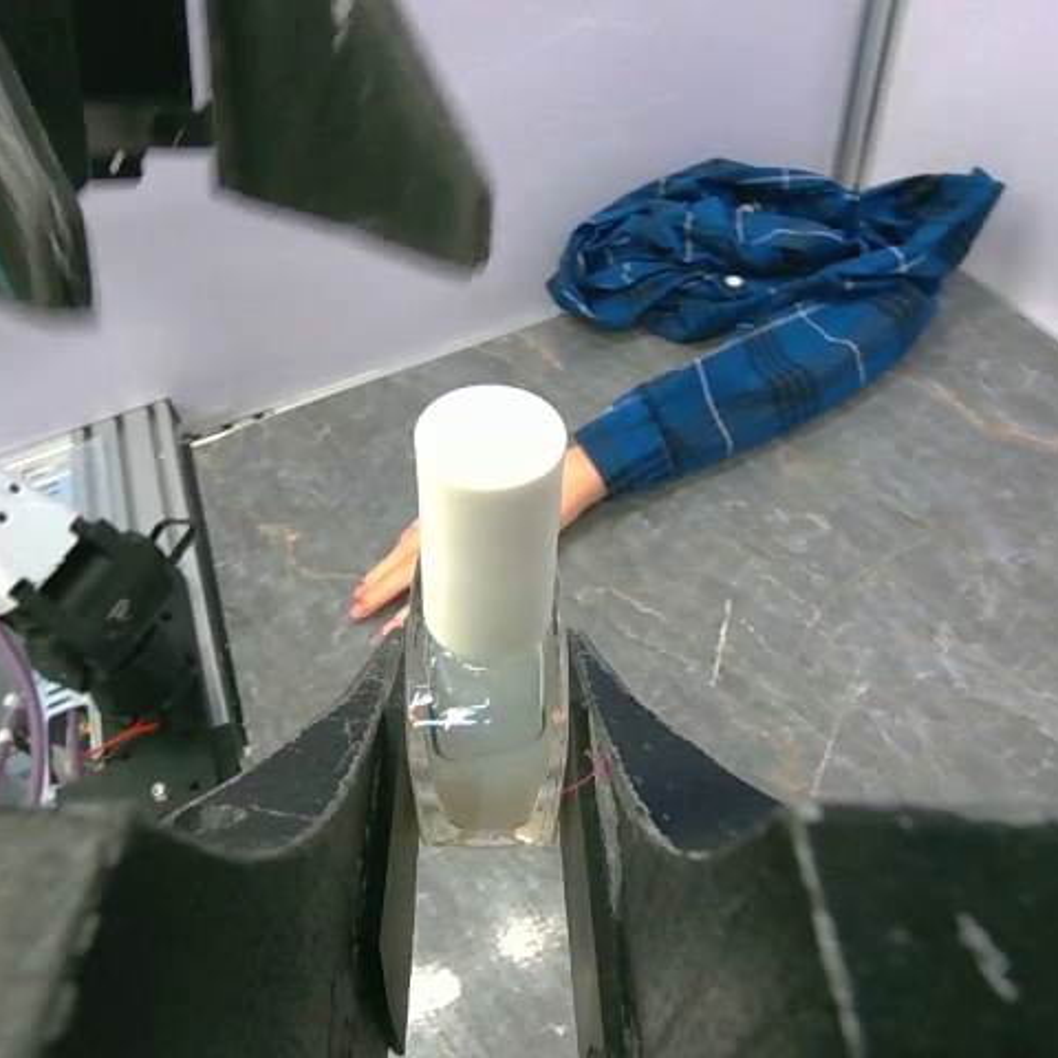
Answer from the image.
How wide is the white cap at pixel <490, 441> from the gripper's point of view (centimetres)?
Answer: 1.5 centimeters
